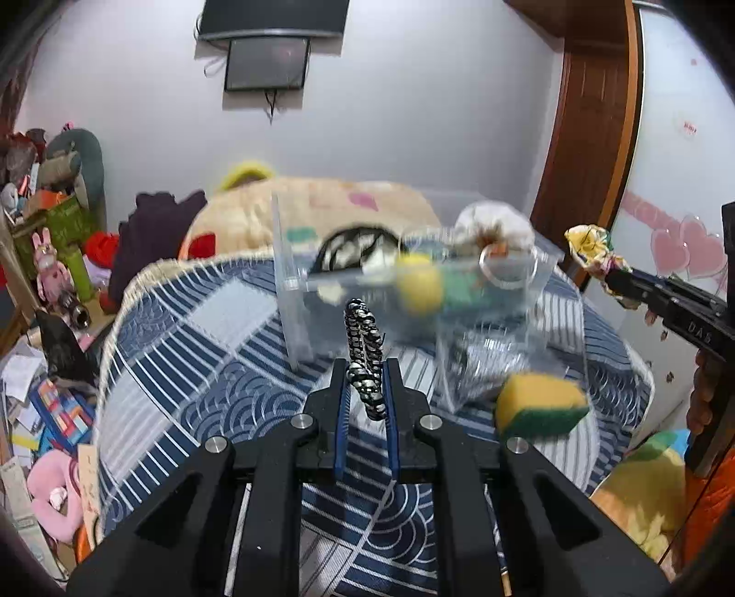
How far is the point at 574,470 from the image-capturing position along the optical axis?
0.420 ft

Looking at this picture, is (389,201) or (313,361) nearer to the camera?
(313,361)

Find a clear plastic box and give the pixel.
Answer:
(294, 294)

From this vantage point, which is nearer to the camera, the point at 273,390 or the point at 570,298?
the point at 273,390

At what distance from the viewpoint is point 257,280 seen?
0.910ft

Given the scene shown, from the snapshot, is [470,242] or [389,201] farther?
[389,201]

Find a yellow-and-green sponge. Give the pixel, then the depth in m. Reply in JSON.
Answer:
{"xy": [540, 404], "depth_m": 0.138}

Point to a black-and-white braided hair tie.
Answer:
(363,349)

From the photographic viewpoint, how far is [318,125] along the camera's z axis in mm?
1264

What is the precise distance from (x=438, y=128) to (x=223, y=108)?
1.232 m

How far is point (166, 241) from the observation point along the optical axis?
530mm

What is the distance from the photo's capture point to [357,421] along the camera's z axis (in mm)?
170

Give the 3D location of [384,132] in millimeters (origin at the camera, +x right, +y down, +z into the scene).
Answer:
(91, -922, 1400)

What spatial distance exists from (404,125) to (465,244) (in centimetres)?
149.3

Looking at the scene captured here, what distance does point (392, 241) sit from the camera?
281mm

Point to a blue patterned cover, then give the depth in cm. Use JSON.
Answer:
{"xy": [207, 368], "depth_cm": 18.6}

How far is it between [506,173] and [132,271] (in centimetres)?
224.3

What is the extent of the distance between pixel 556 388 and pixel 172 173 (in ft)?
5.447

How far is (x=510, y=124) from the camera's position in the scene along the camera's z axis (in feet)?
5.115

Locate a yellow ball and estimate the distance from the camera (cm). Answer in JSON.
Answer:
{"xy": [418, 285], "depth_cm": 18.4}

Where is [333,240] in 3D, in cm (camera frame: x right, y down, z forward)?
(-3.4, -5.4, 26.8)

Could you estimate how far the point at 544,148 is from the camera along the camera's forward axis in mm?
1712
